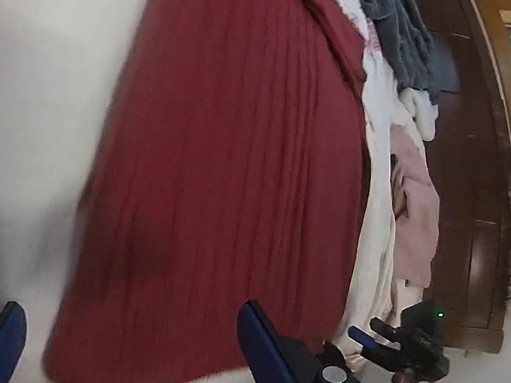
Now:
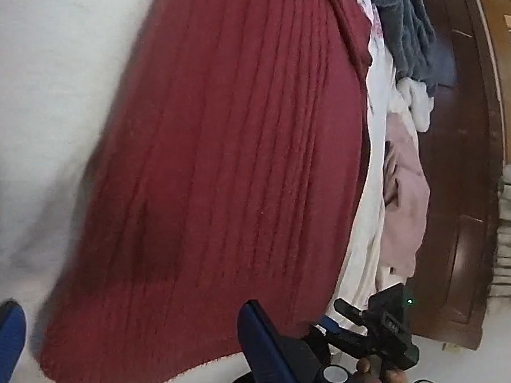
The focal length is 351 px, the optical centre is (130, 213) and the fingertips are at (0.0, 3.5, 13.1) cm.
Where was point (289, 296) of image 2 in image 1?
[294, 307]
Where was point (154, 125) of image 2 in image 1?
[140, 157]
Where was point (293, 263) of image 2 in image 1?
[295, 278]
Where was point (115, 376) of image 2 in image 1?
out of view
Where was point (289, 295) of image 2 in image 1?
[294, 307]
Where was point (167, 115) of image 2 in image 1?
[149, 150]
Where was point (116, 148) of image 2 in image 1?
[104, 181]
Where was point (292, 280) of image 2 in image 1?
[296, 293]
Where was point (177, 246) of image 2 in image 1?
[171, 259]
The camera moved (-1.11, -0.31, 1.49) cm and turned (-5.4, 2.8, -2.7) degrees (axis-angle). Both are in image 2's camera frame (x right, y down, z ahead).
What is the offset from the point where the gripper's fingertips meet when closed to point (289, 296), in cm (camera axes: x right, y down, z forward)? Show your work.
Match in image 1: (294, 307)
Lens distortion: too large to triangulate
Estimated depth ≈ 27.8 cm
Right of the camera ≈ 13.8 cm
Down from the camera ≈ 7.2 cm
From the fingertips = (right, down, depth) - fingertips = (13.8, 7.2, 27.8) - (0.0, 3.5, 13.1) = (13.8, 3.7, 14.7) cm
Between the fingers? no
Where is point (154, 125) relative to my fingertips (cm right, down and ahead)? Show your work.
Match in image 1: (140, 157)
Lens distortion: small
Without the rotation = (140, 157) rotated by (5.4, -2.8, 2.7) degrees = (126, 123)
Disparity in x = 126 - 154 = -28 px
Pixels from centre = 126 - 130 = -4 px
Depth = (focal length × move right - pixels from centre × move ahead) / disparity = (351 × (-1.11) - (-4) × 1.49) / (-28) = (-389.61 - (-5.96)) / (-28) = -383.65 / (-28) = 13.7 cm
Right of the camera = (x - centre x) × depth / focal length = (154 - 130) × 13.7 / 351 = 0.9 cm
Down from the camera = (y - centre y) × depth / focal length = (125 - 213) × 13.7 / 351 = -3.4 cm
From the fingertips = (right, down, depth) - fingertips = (0.9, -3.4, 13.7) - (0.0, 3.5, 13.1) = (0.9, -6.9, 0.6) cm
Between the fingers? no
